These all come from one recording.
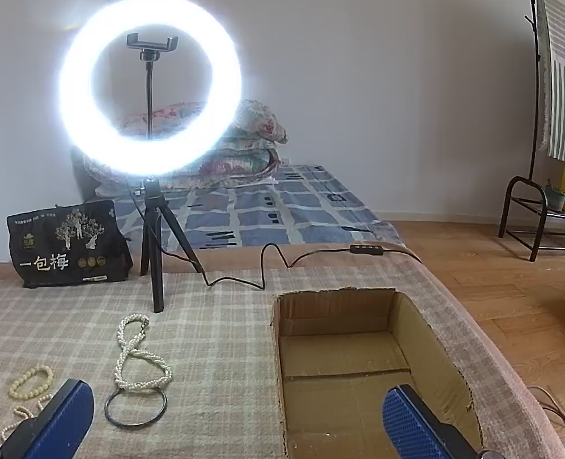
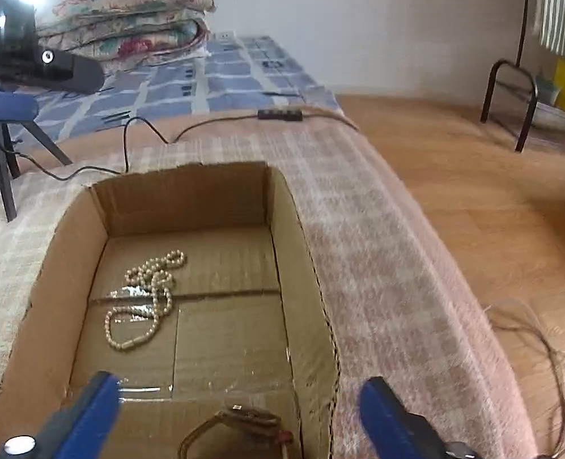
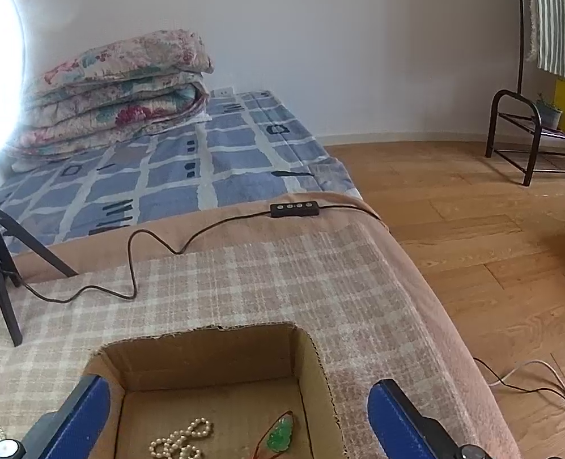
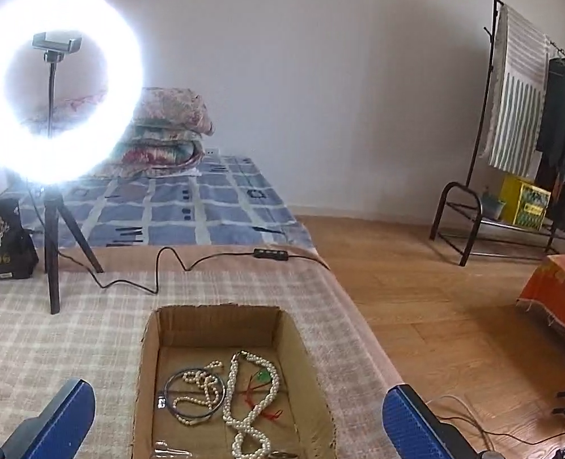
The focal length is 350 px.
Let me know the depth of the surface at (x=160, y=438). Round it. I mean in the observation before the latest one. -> 22 cm
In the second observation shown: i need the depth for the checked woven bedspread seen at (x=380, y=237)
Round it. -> 31 cm
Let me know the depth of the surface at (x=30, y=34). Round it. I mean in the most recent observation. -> 33 cm
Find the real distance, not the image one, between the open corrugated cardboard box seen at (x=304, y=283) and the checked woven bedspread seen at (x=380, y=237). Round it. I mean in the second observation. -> 12 cm
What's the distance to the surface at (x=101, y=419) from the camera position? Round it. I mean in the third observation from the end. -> 8 cm
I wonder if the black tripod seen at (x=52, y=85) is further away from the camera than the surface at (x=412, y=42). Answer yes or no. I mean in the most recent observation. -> no
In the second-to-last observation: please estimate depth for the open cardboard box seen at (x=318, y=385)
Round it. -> 22 cm
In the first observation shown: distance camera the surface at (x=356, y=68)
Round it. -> 164 cm
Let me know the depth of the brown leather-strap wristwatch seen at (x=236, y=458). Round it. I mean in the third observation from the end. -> 16 cm
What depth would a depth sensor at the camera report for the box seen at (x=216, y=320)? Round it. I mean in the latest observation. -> 42 cm
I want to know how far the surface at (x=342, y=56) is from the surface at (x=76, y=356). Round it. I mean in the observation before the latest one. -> 157 cm
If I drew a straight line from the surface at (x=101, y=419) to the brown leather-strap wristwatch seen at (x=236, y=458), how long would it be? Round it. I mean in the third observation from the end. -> 11 cm
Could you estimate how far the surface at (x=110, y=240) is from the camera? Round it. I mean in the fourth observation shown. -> 72 cm
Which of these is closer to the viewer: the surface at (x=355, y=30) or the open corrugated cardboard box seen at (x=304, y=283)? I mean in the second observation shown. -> the open corrugated cardboard box seen at (x=304, y=283)
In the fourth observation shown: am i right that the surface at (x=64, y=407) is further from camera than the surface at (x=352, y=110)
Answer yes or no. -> no
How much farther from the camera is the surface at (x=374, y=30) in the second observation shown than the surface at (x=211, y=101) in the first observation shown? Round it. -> 102 cm
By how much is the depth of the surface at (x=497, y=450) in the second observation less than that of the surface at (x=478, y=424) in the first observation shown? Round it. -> 7 cm
